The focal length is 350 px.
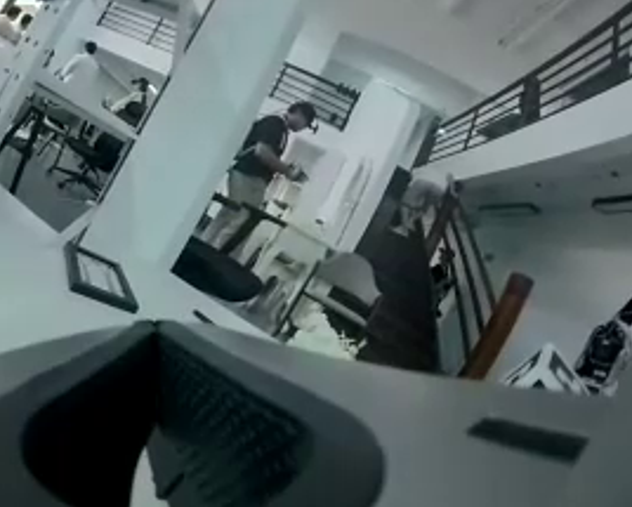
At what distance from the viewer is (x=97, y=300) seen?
45.0 centimetres

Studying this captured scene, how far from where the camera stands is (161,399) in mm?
106

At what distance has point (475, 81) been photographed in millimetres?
5419

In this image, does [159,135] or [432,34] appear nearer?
[159,135]

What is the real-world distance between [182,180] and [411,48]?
19.115 feet

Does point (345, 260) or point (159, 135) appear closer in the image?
point (159, 135)

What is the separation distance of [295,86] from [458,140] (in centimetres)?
275.5

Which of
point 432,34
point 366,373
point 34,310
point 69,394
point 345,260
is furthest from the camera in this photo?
point 432,34

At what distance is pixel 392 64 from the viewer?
582.5 cm

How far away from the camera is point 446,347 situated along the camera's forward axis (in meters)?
3.695

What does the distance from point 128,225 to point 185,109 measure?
327 millimetres

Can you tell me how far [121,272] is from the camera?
22.53 inches

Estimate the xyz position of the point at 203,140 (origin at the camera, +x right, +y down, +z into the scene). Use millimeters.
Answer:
(-253, -265, 796)

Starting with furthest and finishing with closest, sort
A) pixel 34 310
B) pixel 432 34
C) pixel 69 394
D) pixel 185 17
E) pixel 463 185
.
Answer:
pixel 432 34
pixel 463 185
pixel 185 17
pixel 34 310
pixel 69 394

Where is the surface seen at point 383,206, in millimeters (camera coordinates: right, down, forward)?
(511, -341, 2886)

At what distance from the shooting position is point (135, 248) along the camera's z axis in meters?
0.799

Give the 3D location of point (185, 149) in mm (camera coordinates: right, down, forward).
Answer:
(-300, -243, 791)

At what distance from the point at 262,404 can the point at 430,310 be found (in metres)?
3.918

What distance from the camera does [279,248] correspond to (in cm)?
279.8

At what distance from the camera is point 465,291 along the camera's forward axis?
3.869 metres

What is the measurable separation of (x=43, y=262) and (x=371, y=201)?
2.611 m

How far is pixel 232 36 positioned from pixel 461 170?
4514 millimetres

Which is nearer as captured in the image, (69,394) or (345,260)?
(69,394)
